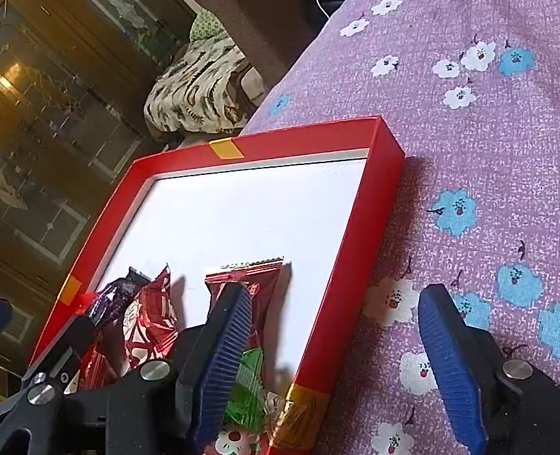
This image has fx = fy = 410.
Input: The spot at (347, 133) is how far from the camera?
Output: The camera depth at the spot at (347, 133) is 7.8 inches.
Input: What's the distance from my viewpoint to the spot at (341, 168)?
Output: The z-distance from the camera to the spot at (341, 168) is 8.5 inches.
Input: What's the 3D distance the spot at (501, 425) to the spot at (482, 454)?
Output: The spot at (501, 425) and the spot at (482, 454) are 0.3 inches apart.
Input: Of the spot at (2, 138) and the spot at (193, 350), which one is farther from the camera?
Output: Of the two, the spot at (193, 350) and the spot at (2, 138), the farther is the spot at (2, 138).
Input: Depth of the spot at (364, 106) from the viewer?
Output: The distance between the camera and the spot at (364, 106) comes out to 9.5 inches.
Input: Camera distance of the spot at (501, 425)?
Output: The spot at (501, 425) is at a depth of 2.5 inches.
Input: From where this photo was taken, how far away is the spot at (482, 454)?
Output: The camera depth at the spot at (482, 454) is 2.5 inches.
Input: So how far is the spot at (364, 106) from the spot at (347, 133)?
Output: The vector from the spot at (364, 106) to the spot at (347, 133) has a length of 2.2 inches.
